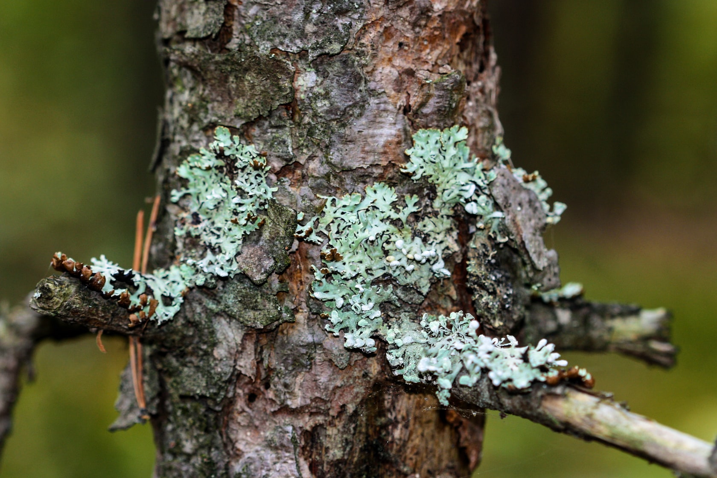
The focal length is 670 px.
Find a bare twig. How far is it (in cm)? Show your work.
Position in the image: (603, 328)
Endpoints: (527, 318), (676, 348)
Span in pixels = √((676 − 527)² + (348 − 318)²) = 152 px
Actual span ≈ 3.8 cm
Distance from the camera = focal length × actual span ÷ span in pixels = 670 × 3.8 ÷ 152 = 16.8 cm
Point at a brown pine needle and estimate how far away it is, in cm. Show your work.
Position in the image: (132, 338)
Endpoints: (140, 209), (141, 417)
Span in pixels = √((141 − 140)² + (417 − 209)²) = 208 px
Actual span ≈ 4.4 cm
Distance from the camera = focal length × actual span ÷ span in pixels = 670 × 4.4 ÷ 208 = 14.2 cm
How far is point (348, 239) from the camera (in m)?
0.125
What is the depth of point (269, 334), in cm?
12.7
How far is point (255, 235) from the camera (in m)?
0.127
